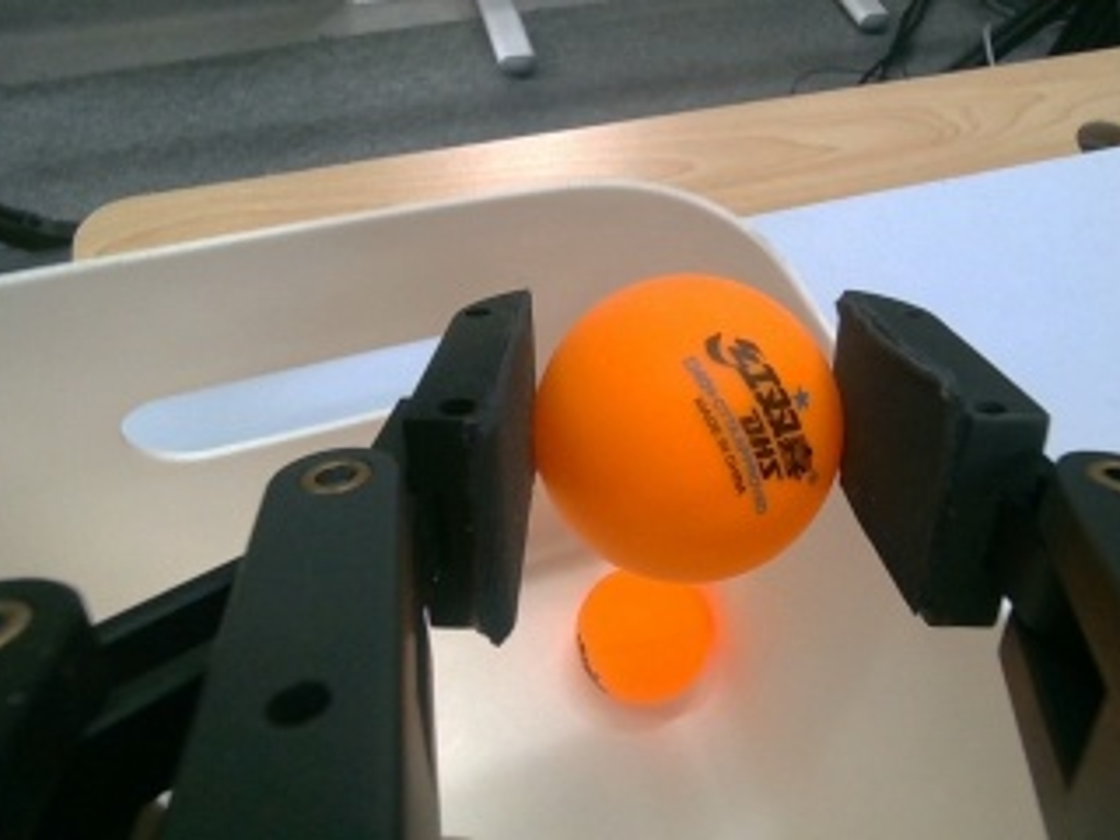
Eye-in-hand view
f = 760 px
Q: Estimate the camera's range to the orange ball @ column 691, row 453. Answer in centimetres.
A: 9.8 cm.
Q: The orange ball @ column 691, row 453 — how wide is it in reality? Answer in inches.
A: 1.7 in.
